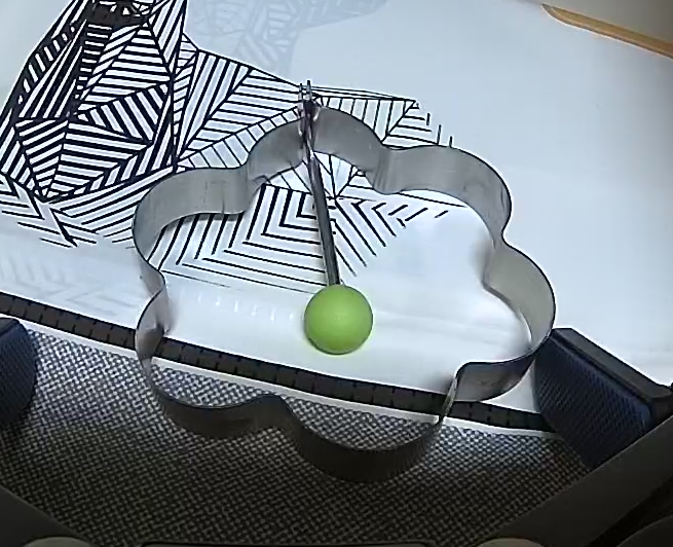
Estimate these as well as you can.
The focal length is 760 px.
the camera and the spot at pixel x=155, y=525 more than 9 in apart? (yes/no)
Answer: no
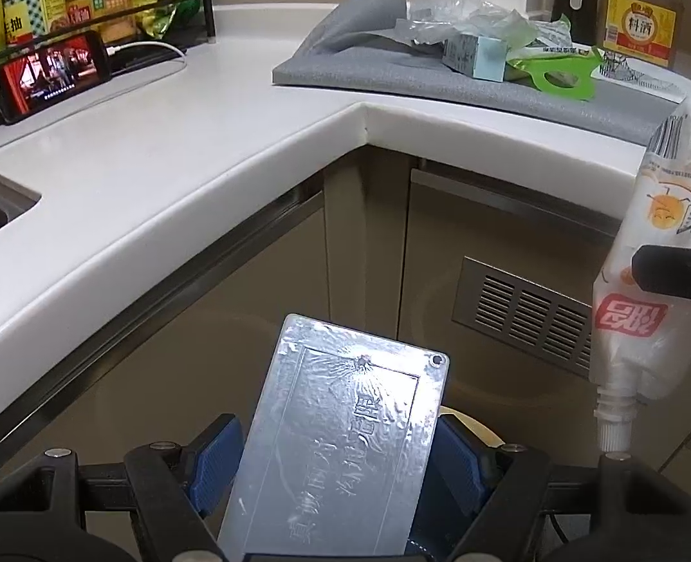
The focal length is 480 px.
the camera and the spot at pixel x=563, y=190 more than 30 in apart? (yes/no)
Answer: no
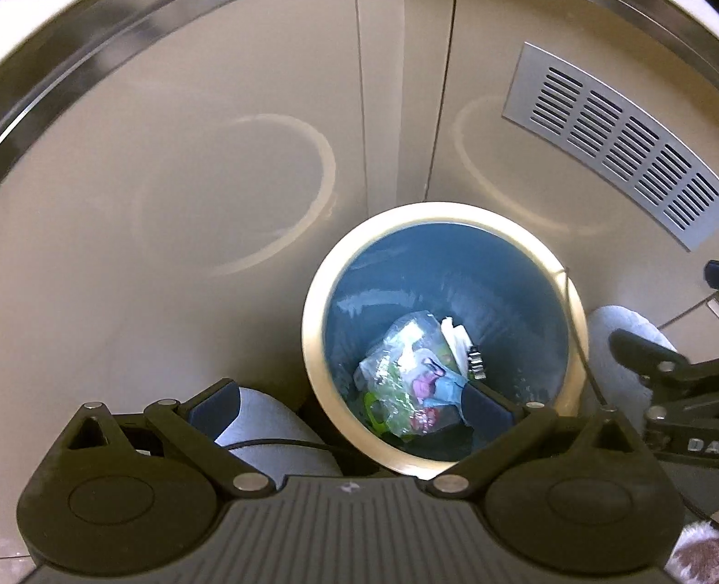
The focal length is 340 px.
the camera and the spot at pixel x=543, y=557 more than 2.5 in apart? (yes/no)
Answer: no
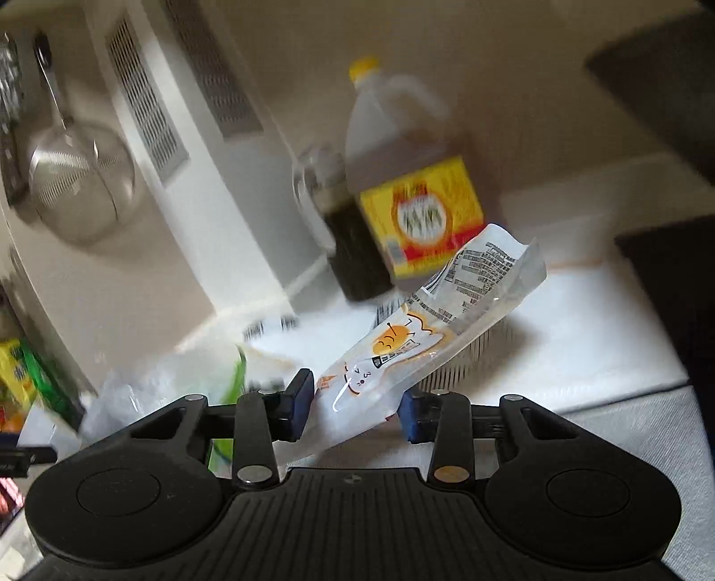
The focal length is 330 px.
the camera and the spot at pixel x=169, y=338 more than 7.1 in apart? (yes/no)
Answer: yes
